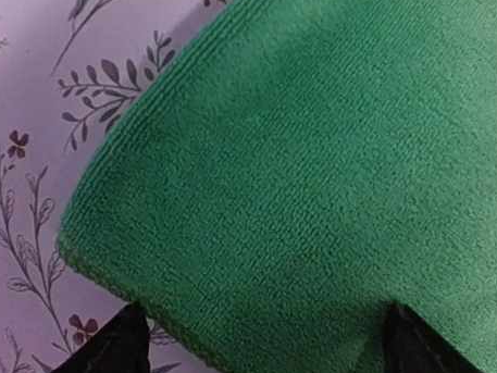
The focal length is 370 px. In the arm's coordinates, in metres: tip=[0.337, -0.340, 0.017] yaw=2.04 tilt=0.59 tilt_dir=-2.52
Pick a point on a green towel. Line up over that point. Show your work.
Green towel: at (385, 127)
Spot straight below the gripper: (266, 326)
Offset right in the image ≈ 0.032 m
Offset up in the image ≈ 0.054 m
Image right, in the arm's axes = (cos(yaw), sin(yaw)) = (cos(2.04), sin(2.04)) = (-0.452, 0.892)
Image up, in the arm's axes = (-sin(yaw), cos(yaw)) = (-0.892, -0.452)
Move = offset right · image right + offset up · image up = 0.032 · (-0.452, 0.892) + 0.054 · (-0.892, -0.452) = (-0.063, 0.004) m
Target = tip + move = (0.337, -0.340) + (-0.063, 0.004) = (0.274, -0.336) m
Distance to move = √((-0.063)² + 0.004²) = 0.063 m
Lined up before the move (within 0.02 m)? 0.063 ≥ 0.02, so no
